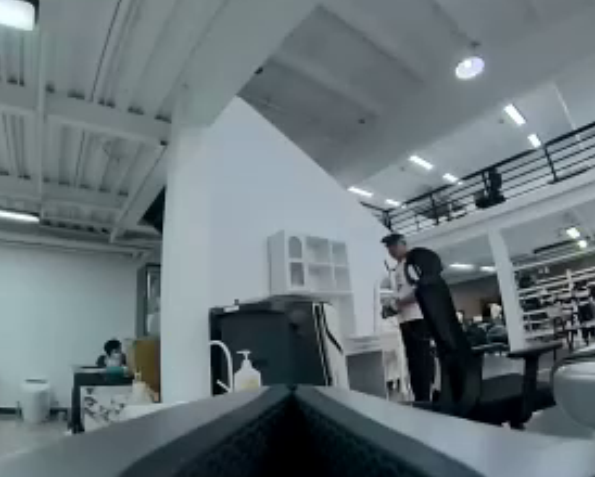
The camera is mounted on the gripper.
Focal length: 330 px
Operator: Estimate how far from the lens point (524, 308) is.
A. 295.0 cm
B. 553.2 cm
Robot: B
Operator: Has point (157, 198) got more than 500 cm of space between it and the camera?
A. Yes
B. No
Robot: B
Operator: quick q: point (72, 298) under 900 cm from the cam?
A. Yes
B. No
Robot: A
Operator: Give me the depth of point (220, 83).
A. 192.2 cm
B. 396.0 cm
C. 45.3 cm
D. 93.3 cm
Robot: A
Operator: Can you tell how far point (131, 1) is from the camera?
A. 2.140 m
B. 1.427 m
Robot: B
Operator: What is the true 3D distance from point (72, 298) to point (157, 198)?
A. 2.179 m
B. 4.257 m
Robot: A
